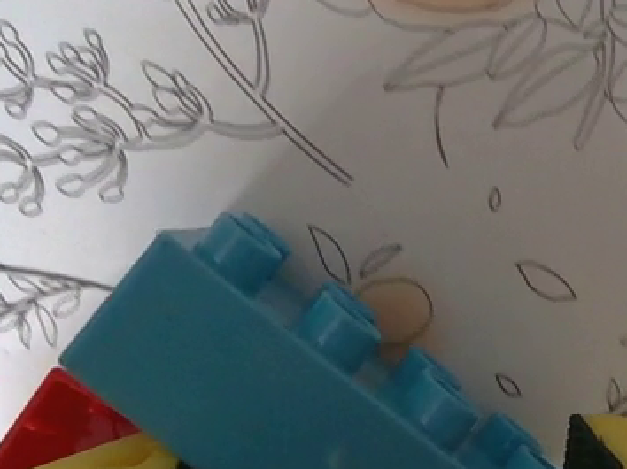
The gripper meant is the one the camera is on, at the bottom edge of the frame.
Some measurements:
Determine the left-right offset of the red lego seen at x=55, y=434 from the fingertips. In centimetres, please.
Probably 5.0 cm to the left.
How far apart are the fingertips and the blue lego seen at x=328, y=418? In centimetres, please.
I estimate 2.1 cm.
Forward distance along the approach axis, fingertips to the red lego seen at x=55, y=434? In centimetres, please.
Roughly 0.8 cm ahead of the tips.
